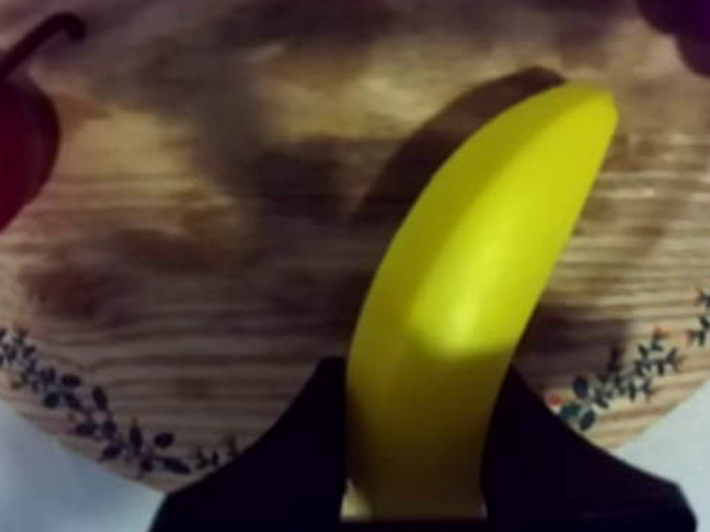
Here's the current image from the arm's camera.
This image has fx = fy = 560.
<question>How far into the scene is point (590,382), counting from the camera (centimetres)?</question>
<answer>15.3 cm</answer>
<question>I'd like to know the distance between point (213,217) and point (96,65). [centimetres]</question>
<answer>5.3 cm</answer>
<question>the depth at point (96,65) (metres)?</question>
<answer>0.129 m</answer>
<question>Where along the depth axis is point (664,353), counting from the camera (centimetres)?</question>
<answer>14.8 cm</answer>
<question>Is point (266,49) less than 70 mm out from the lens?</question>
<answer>no</answer>
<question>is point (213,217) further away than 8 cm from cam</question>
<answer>yes</answer>
